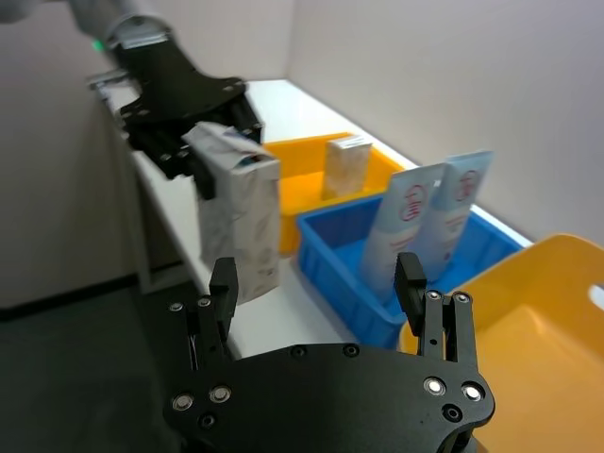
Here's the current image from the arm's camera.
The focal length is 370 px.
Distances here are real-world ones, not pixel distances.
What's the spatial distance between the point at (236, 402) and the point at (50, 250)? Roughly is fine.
121 cm.
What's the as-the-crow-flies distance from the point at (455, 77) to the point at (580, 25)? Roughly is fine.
19 cm.
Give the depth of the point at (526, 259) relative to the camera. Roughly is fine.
39 cm.
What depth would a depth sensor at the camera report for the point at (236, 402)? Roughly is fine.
11 cm.
